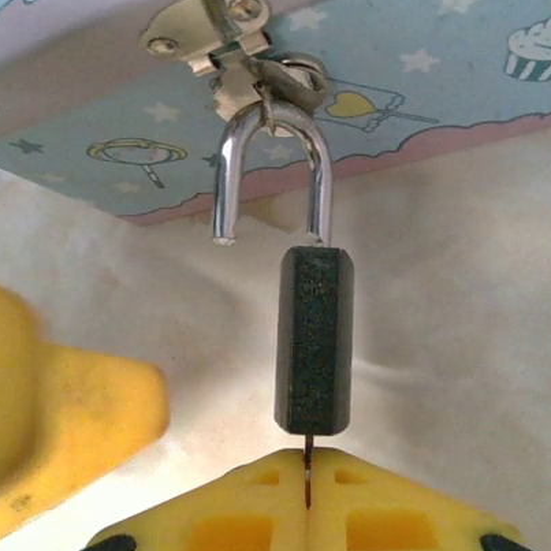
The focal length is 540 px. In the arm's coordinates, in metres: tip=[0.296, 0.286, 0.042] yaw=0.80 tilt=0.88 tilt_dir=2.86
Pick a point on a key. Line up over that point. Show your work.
Key: pixel (308, 451)
Going straight down, the gripper lands at: (374, 469)
Offset right in the image ≈ 0.004 m
Offset up in the image ≈ 0.004 m
Image right, in the arm's axes = (cos(yaw), sin(yaw)) = (cos(0.80), sin(0.80)) = (0.697, 0.717)
Image up, in the arm's axes = (-sin(yaw), cos(yaw)) = (-0.717, 0.697)
Move = offset right * image right + offset up * image up = 0.004 * (0.697, 0.717) + 0.004 * (-0.717, 0.697) = (0.000, 0.006) m
Goal = tip + move = (0.296, 0.286) + (0.000, 0.006) = (0.296, 0.292) m
Length of the move = sqrt(0.000^2 + 0.006^2) = 0.006 m
Lined up before moving (within 0.02 m)? 0.006 < 0.02, so yes
